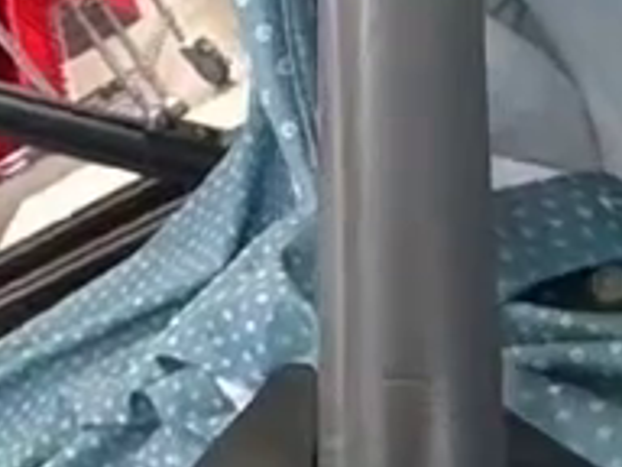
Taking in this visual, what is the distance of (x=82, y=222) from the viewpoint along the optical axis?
56.3 cm

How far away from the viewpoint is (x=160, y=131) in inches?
19.90

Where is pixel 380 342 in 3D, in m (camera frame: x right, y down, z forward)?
(0.005, 0.007, 0.070)

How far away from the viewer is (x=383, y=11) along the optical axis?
75 millimetres

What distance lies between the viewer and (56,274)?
21.72 inches

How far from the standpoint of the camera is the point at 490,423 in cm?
7.0

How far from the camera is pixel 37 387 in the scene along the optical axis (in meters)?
0.455

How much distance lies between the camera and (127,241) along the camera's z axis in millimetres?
541

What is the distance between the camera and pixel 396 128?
7.3 cm

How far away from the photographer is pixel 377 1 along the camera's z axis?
0.246 feet

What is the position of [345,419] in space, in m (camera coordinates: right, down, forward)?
(0.002, 0.012, 0.070)

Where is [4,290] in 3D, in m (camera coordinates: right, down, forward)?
(-0.168, 0.031, 0.566)
